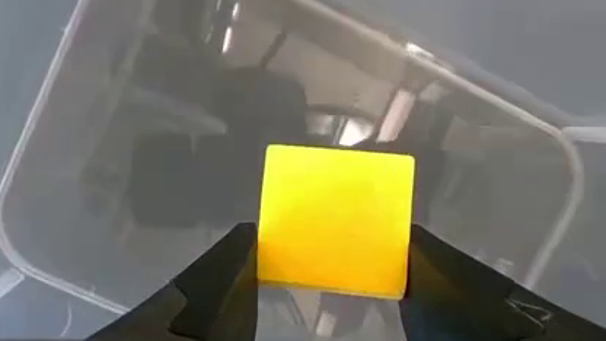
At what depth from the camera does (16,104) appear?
133 mm

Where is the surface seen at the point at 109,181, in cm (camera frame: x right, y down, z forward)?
(-5.8, 0.3, 13.9)

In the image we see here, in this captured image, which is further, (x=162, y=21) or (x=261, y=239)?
(x=162, y=21)

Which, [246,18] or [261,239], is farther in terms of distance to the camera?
[246,18]

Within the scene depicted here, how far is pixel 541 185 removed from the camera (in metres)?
0.155

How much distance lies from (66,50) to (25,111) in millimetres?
21

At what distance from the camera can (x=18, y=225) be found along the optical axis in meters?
0.138

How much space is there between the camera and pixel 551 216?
15.6cm

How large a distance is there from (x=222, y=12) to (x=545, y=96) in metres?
0.103

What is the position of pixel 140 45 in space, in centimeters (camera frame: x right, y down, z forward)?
(-4.7, -3.6, 13.5)

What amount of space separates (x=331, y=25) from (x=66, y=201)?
94 mm

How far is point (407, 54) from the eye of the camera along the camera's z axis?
0.467 feet

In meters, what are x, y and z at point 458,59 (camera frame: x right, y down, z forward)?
(0.047, -0.034, 0.145)

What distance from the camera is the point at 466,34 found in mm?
144

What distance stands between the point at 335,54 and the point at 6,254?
4.58 inches

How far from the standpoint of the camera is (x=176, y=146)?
14.1cm

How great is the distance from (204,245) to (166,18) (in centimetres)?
6.8

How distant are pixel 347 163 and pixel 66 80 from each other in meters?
0.091

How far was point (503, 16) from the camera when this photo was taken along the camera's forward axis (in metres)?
0.145

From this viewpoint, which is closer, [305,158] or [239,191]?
[305,158]

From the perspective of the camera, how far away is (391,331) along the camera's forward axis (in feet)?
0.522
